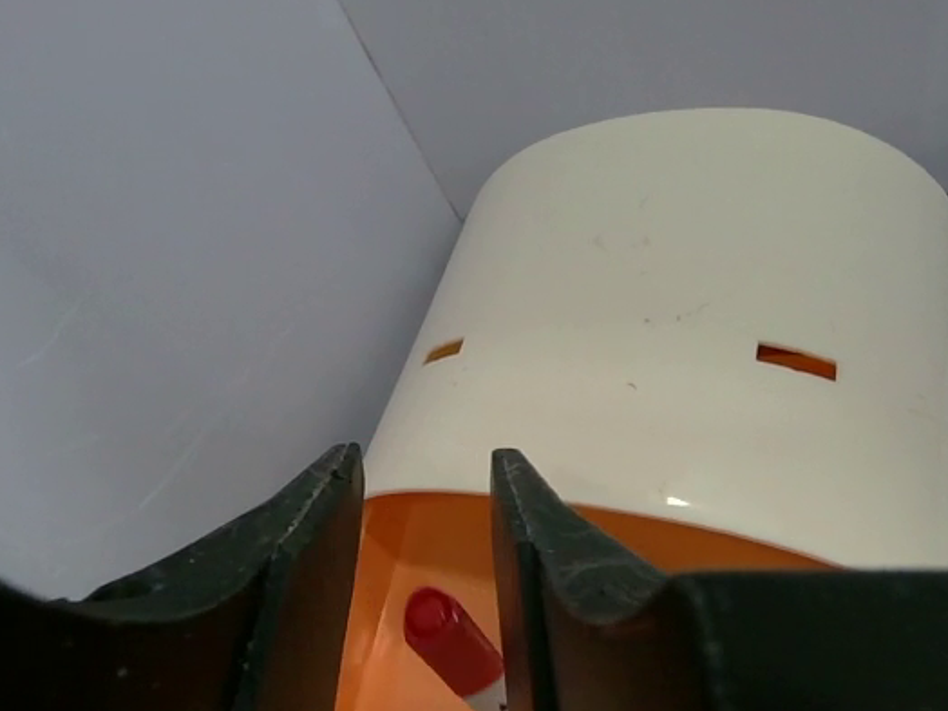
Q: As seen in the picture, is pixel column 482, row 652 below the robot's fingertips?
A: Yes.
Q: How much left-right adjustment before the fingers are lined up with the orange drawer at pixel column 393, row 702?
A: Roughly 1.5 cm left for the orange drawer at pixel column 393, row 702.
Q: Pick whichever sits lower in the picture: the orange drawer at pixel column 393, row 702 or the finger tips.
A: The orange drawer at pixel column 393, row 702 is lower in the picture.
